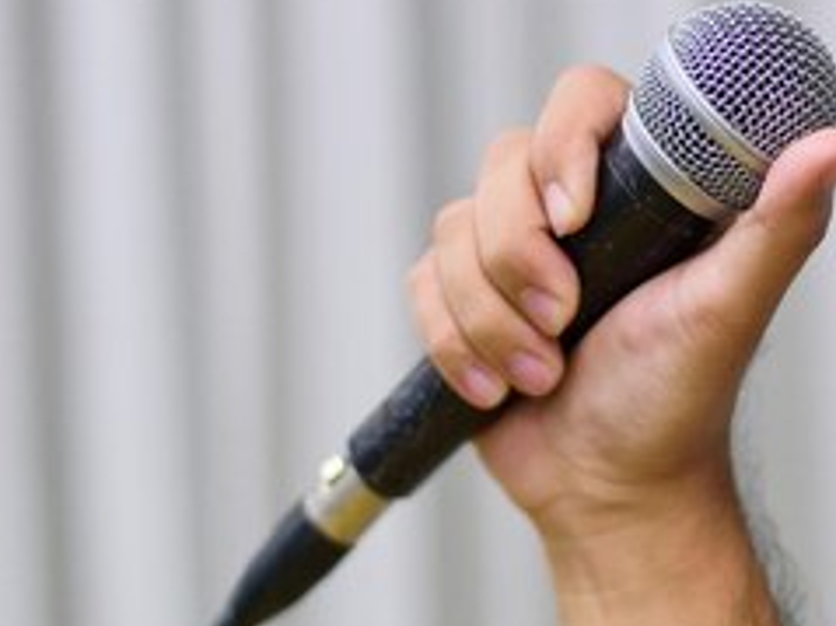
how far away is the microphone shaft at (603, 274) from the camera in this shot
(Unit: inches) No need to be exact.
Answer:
About 13 in from the camera.
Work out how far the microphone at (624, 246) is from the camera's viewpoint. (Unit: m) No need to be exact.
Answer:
It's 0.33 m away.
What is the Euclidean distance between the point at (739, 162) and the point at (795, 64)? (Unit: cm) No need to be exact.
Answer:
Straight line: 3 cm.
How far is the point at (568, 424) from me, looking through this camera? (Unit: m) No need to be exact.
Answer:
Its depth is about 0.41 m.
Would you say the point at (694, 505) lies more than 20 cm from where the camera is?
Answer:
Yes
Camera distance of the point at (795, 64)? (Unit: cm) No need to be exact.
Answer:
That's 32 cm.
